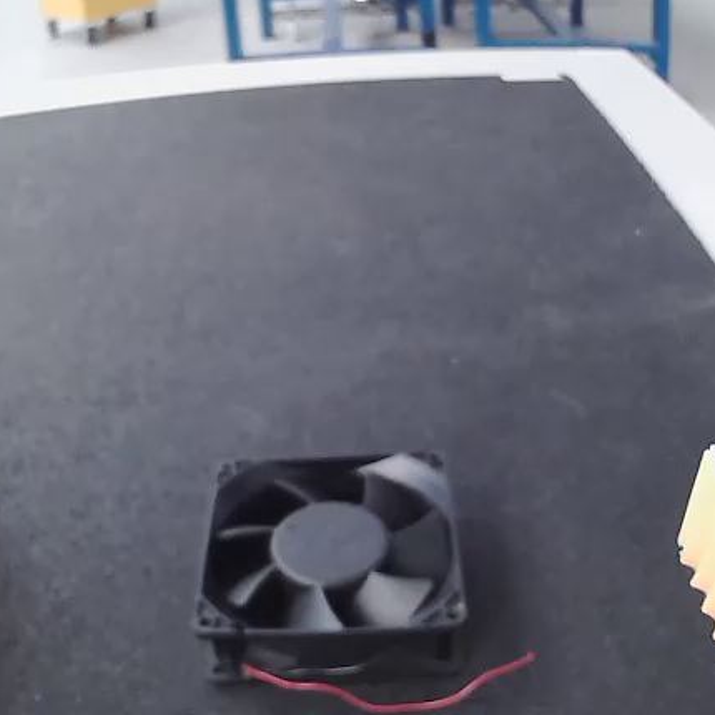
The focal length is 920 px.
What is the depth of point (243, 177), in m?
0.72
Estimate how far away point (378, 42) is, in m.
3.79
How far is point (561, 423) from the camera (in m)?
0.42
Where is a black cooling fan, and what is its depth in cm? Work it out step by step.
Position in the image: (331, 566)
Edge pixels: (202, 574), (458, 561)
Apparent size = √((458 - 202)² + (574 - 561)²) = 256 px
True size ≈ 9.2 cm
Depth = focal length × true size / apparent size = 920 × 9.2 / 256 = 33.1 cm
